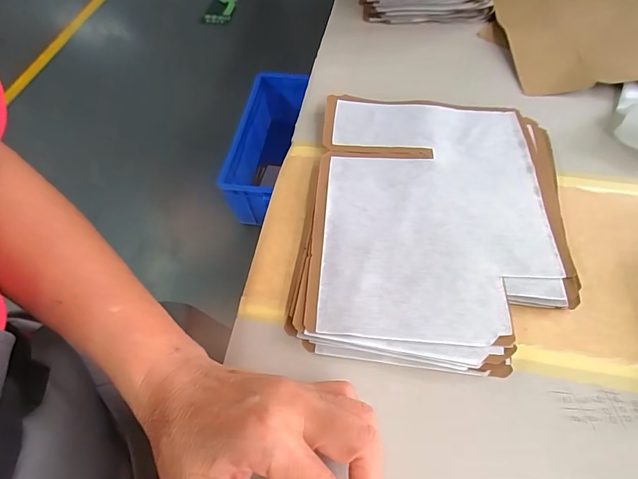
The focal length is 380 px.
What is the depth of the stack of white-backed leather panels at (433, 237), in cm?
31.5
